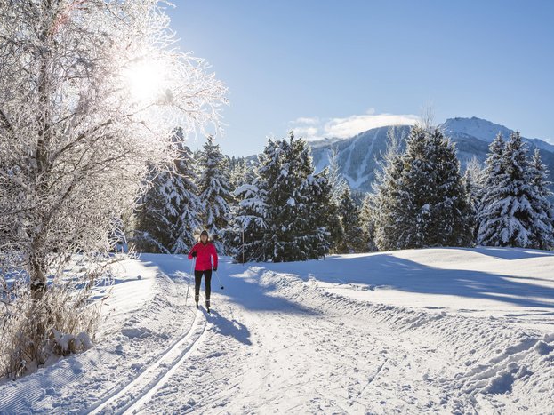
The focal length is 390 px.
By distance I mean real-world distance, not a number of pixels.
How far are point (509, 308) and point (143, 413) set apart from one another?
22.4 feet

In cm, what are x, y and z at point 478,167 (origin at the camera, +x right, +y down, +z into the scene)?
(2752, -546, 5405)

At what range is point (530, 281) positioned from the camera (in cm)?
1106

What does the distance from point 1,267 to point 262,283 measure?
36.3 ft

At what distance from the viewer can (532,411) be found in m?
3.89

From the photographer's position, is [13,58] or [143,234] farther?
[143,234]

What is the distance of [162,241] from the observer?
32.6 meters

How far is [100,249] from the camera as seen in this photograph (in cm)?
690

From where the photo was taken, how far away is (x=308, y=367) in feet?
17.3

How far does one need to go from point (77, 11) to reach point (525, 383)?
25.1 ft

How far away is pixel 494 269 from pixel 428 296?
5.39 metres

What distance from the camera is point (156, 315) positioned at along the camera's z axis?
839cm

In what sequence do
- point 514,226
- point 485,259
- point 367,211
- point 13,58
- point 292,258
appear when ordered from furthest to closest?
point 367,211 → point 514,226 → point 292,258 → point 485,259 → point 13,58

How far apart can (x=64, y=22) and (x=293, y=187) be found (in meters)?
20.4

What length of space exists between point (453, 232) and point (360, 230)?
777 inches

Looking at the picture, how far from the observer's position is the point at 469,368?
5071 mm

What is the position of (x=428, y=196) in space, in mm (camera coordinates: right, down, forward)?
(11992, -846, 31384)

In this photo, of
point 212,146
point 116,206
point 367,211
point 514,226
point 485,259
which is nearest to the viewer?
point 116,206

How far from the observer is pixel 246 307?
10.4 metres

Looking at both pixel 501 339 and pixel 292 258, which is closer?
pixel 501 339

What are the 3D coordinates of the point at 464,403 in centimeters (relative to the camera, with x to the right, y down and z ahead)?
(198, 206, 417)

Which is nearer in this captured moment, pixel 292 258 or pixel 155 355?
pixel 155 355

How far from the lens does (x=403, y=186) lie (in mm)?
32686
